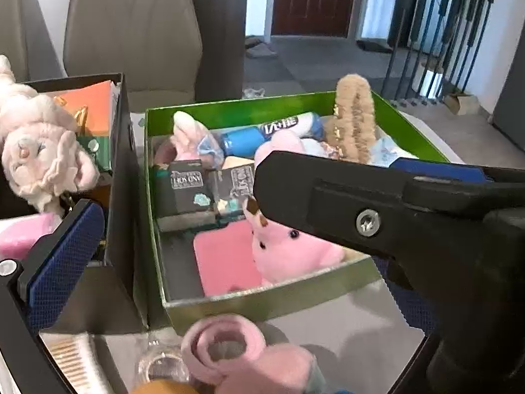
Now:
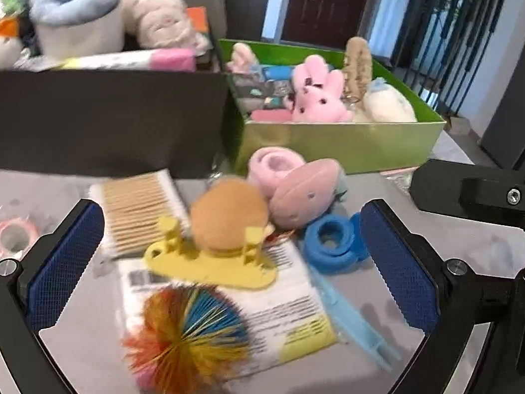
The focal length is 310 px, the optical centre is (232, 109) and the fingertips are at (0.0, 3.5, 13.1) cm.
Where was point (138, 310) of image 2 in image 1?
out of view
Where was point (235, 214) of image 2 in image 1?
out of view
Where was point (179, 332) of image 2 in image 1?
out of view
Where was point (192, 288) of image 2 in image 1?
out of view
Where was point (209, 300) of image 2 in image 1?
out of view
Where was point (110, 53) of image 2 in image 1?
out of view
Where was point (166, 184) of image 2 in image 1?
[87, 356]
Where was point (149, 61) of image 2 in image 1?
out of view
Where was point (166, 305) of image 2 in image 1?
out of view
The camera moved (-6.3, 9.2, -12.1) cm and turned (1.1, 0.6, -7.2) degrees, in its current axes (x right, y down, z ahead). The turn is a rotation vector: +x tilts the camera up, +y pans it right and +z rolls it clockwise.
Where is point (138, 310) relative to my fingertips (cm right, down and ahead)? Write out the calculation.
Match in image 1: out of view, so can't triangulate
Estimated depth ≈ 15.8 cm
Right of the camera ≈ -5.9 cm
Down from the camera ≈ 12.6 cm
Offset = (right, down, depth) − fingertips = (-5.9, 12.6, 15.8) − (0.0, 3.5, 13.1) = (-5.9, 9.1, 2.7) cm
Between the fingers? no
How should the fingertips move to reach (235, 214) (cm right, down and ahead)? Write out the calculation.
Match in image 1: out of view, so can't triangulate
Estimated depth ≈ 21.1 cm
Right of the camera ≈ 0.2 cm
Down from the camera ≈ 7.4 cm
Offset = (right, down, depth) − fingertips = (0.2, 7.4, 21.1) − (0.0, 3.5, 13.1) = (0.2, 3.9, 8.0) cm
Between the fingers? no
